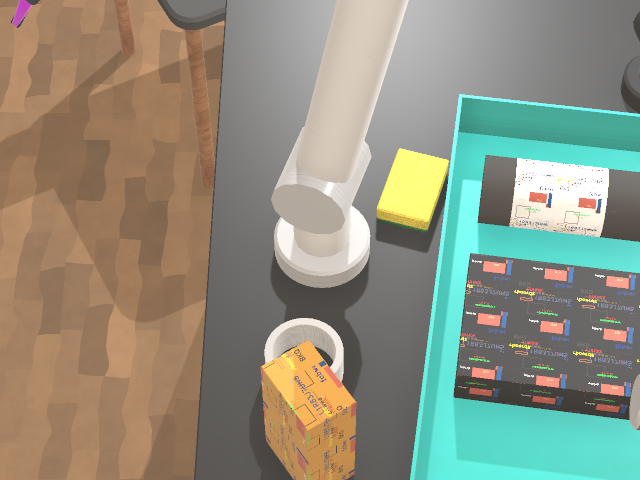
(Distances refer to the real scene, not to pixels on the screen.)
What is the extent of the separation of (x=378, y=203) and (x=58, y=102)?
1.21 m

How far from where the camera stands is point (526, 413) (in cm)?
179.7

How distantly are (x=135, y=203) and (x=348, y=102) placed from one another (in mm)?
1267

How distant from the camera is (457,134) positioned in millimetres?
1951

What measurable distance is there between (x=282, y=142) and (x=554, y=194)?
1.264 ft

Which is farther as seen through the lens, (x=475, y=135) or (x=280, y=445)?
(x=475, y=135)

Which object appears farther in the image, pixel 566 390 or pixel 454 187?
pixel 454 187

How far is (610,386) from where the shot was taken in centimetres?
175.2

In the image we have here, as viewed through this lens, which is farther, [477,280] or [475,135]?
[475,135]

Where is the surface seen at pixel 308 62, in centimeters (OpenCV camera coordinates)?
(-1.6, -25.0, 212.5)

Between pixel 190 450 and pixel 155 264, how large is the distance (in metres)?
0.39

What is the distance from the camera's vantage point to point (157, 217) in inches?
110.97

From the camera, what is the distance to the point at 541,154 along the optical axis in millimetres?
2023

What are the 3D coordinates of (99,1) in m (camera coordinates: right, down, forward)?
(-0.458, -0.496, 3.140)

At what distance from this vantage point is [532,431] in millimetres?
1783

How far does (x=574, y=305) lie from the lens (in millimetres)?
1813

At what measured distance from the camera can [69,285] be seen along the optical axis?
8.963 feet
